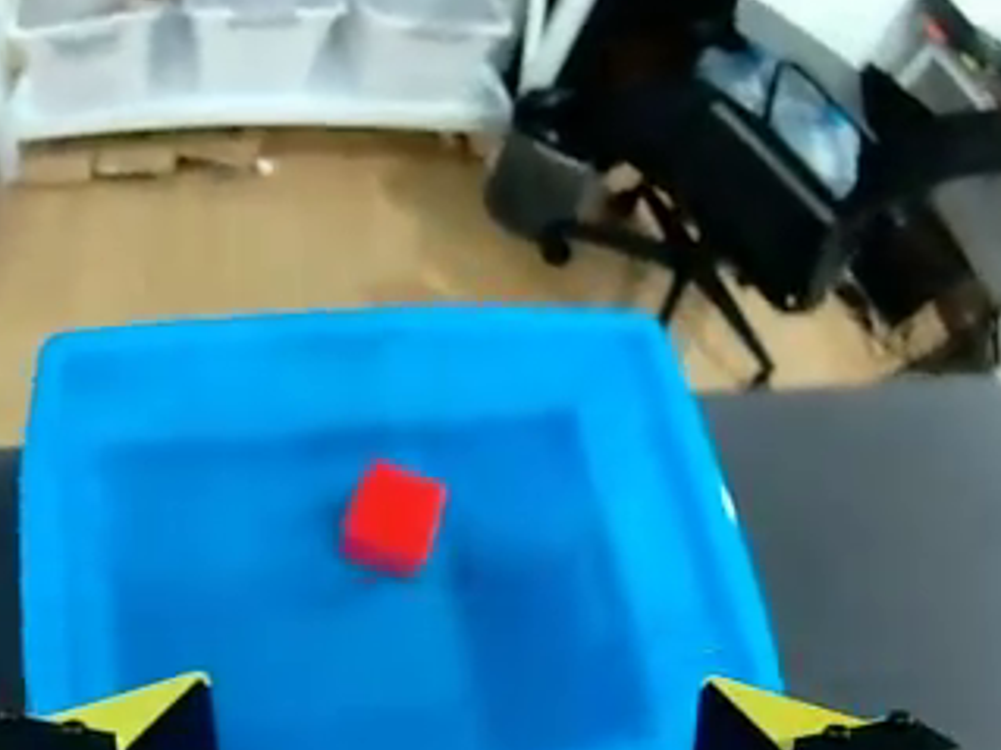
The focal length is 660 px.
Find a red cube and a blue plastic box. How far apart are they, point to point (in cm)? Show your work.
Red cube: at (396, 506), depth ≈ 22.8 cm
Blue plastic box: at (478, 707), depth ≈ 23.7 cm
Difference in the image plane ≈ 8.3 cm
Depth difference = 23.7 − 22.8 = 0.9 cm
Distance = √(difference in the image plane² + depth difference²) = √(8.3² + 0.9²) = 8.3 cm
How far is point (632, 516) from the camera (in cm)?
26.5
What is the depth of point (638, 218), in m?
1.508
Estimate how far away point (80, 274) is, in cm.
105.2
